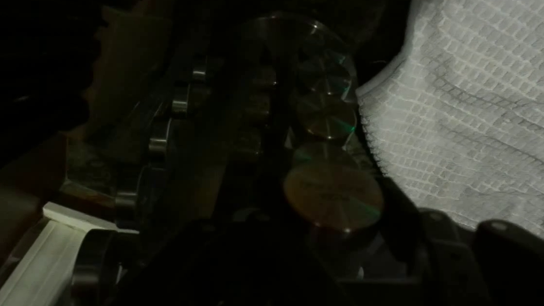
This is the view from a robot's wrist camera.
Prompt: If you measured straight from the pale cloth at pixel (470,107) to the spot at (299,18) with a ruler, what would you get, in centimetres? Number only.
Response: 23.0

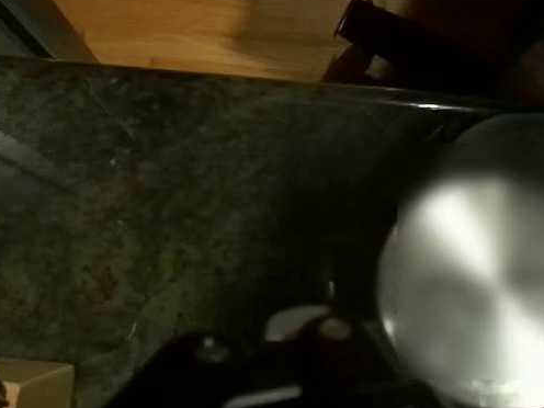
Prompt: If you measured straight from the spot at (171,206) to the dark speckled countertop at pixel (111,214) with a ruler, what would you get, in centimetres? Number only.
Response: 3.8

